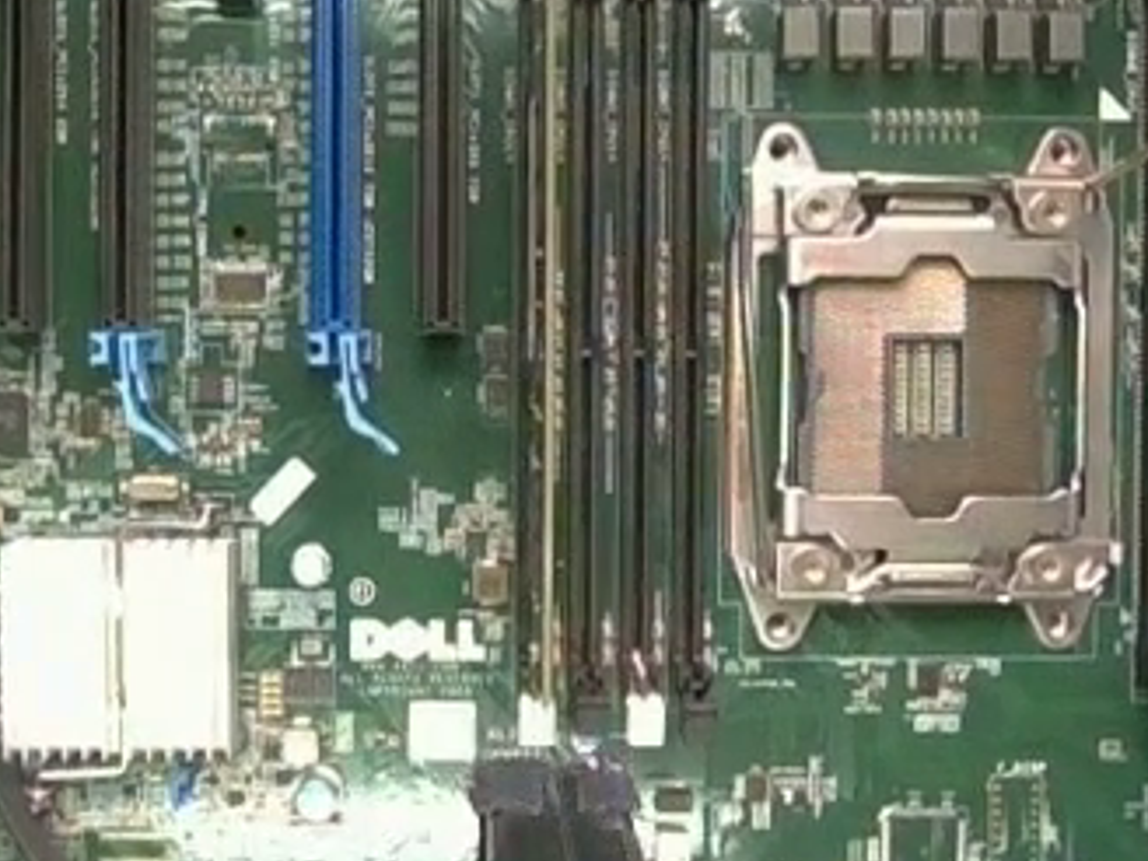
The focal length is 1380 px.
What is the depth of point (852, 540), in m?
0.27
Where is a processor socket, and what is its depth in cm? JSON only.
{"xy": [922, 379], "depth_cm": 27.4}
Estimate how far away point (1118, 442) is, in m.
0.28
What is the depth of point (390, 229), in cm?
27.4
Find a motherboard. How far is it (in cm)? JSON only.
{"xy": [586, 292], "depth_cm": 27.3}
